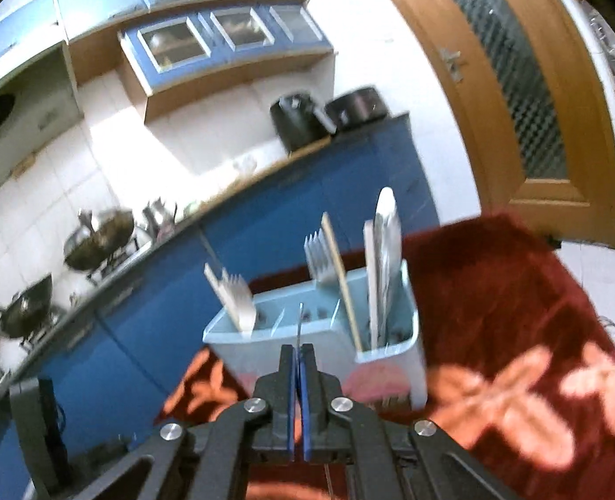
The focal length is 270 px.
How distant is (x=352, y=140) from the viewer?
1080 millimetres

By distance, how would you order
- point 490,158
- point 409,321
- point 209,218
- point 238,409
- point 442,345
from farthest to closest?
point 490,158
point 209,218
point 442,345
point 409,321
point 238,409

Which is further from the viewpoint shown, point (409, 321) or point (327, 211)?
point (327, 211)

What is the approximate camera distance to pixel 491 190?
46.48 inches

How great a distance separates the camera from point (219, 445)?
0.177 ft

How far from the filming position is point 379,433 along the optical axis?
0.198 ft

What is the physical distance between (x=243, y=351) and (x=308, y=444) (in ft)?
0.554

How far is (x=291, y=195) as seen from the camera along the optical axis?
91.2cm

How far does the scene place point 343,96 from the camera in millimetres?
1231

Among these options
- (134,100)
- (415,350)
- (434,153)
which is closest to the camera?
(415,350)

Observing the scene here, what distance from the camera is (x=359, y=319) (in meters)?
0.239

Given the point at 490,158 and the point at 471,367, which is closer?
the point at 471,367

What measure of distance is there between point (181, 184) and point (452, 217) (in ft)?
4.921

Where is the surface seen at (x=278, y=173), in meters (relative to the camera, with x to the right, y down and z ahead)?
(-0.093, -0.256, 0.878)

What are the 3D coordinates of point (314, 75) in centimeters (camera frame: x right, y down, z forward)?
(6.4, -116.9, 152.7)

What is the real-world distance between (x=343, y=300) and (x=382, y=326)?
42mm

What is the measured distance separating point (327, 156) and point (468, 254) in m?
0.771

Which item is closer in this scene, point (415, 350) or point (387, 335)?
point (415, 350)

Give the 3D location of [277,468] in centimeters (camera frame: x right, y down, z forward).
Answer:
(-2.5, 19.4, 18.3)

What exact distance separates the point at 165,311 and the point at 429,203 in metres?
1.441

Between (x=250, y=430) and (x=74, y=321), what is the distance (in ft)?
2.482

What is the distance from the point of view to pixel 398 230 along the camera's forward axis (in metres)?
0.208

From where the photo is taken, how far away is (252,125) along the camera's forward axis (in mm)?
1351
